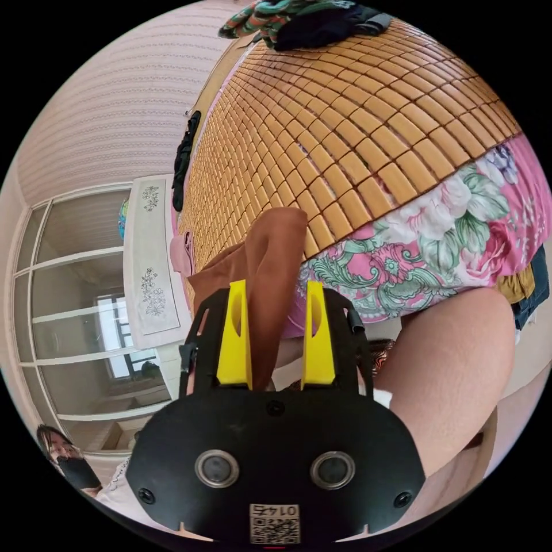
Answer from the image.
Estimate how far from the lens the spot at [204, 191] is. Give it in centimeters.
49.6 centimeters.
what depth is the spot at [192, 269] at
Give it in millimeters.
688 millimeters.
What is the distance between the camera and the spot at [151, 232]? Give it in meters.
1.143 meters.
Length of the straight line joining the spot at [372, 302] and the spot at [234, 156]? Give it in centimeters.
41.1 centimeters.
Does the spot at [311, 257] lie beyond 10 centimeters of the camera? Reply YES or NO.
YES.
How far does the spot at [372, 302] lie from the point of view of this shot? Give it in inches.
5.8 inches.
